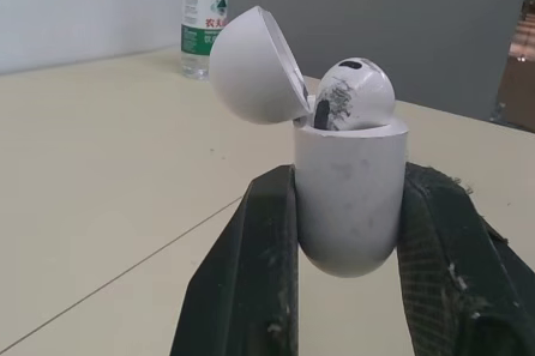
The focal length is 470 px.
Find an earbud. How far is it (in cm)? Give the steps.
Position in the image: (355, 92)
Opposite edges: (317, 94), (394, 94)
Apparent size = 394 - 317 = 77 px
Real size ≈ 1.3 cm
Distance from the camera = focal length × real size / apparent size = 470 × 1.3 / 77 = 7.9 cm
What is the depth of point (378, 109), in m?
0.080
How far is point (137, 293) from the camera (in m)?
0.253
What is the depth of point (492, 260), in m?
0.065
